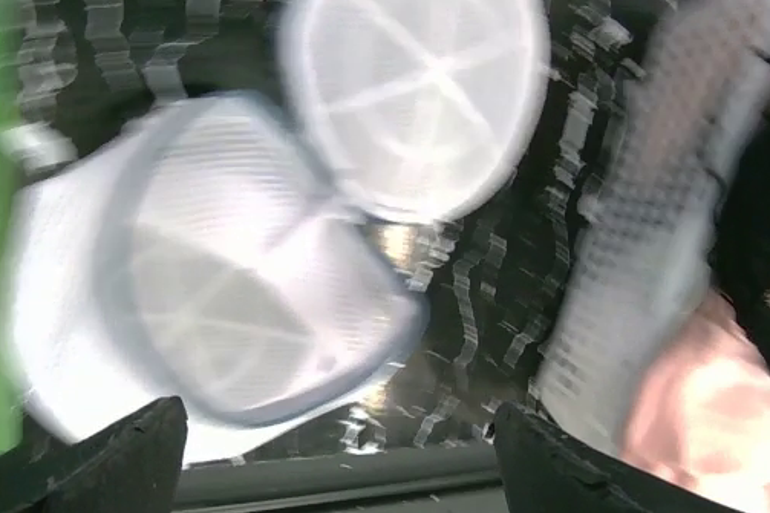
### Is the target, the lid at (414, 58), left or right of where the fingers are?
I'd say right.

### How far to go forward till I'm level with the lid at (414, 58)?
8.9 in or so.

